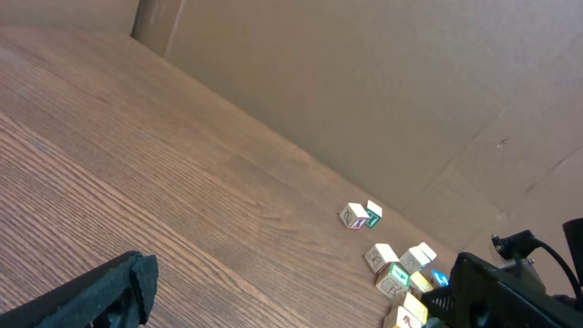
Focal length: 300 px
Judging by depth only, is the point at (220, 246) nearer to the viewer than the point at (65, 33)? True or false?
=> True
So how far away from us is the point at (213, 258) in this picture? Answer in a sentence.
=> That's 298 mm.
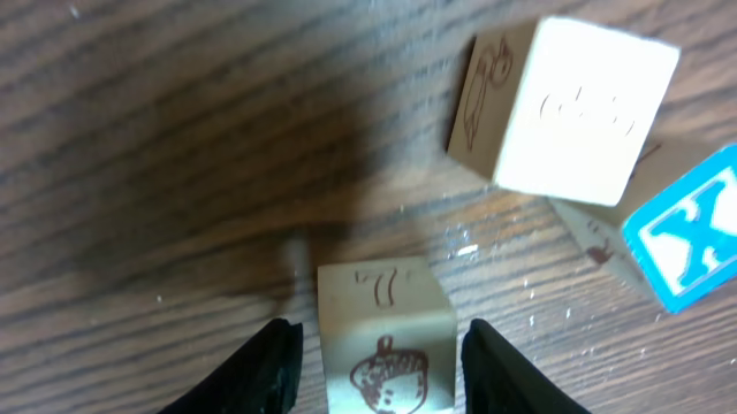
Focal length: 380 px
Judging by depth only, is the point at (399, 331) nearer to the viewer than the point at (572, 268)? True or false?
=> True
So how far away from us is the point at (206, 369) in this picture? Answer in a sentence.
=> That's 112 mm.
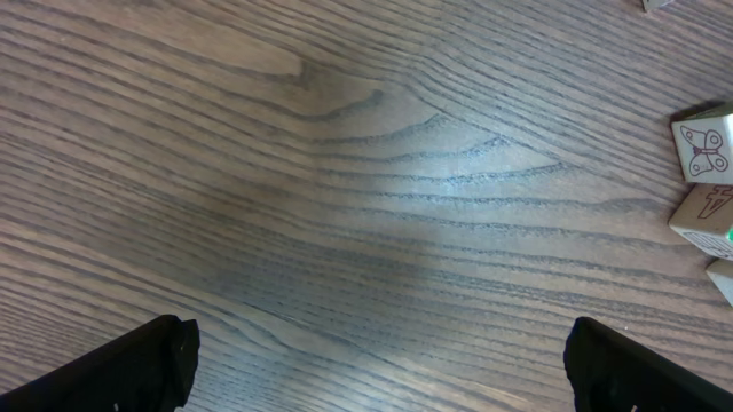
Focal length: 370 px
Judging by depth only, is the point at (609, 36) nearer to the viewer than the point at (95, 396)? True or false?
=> False
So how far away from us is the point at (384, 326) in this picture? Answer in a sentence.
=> That's 188 mm.
